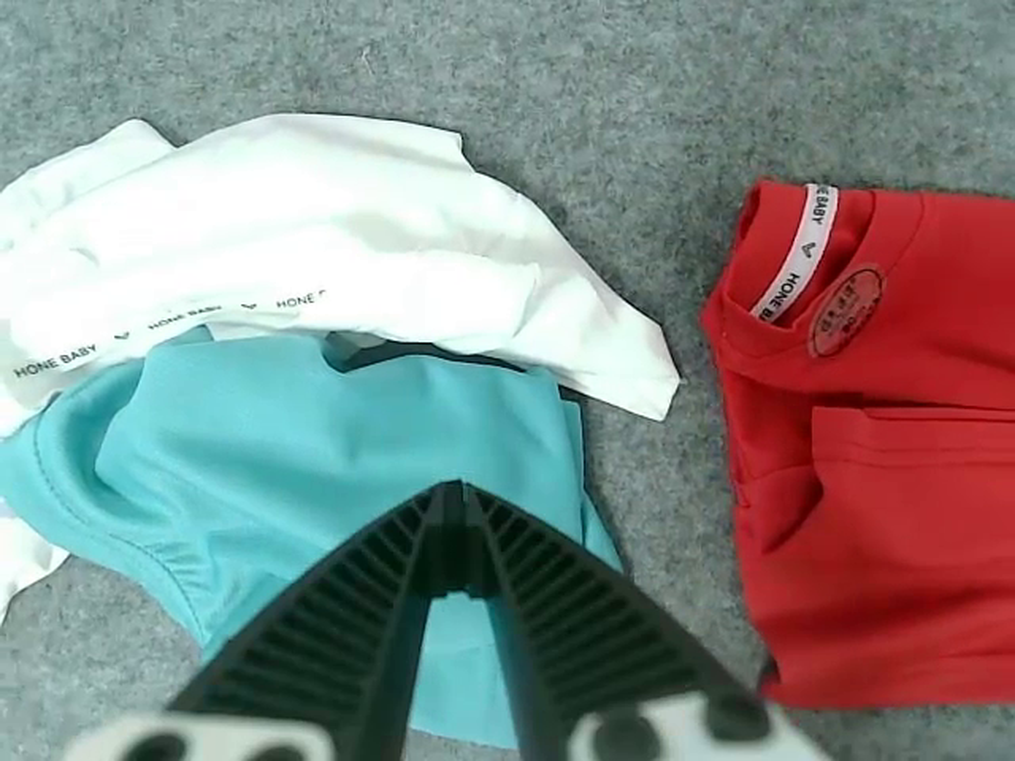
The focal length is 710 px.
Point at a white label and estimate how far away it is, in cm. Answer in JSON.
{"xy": [804, 254], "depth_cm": 24.4}
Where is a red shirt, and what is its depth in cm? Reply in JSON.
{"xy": [868, 395], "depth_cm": 25.5}
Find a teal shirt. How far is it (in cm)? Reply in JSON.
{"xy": [202, 468], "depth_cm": 20.8}
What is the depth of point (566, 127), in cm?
27.6
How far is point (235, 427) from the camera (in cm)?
21.0
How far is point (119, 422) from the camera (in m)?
0.21
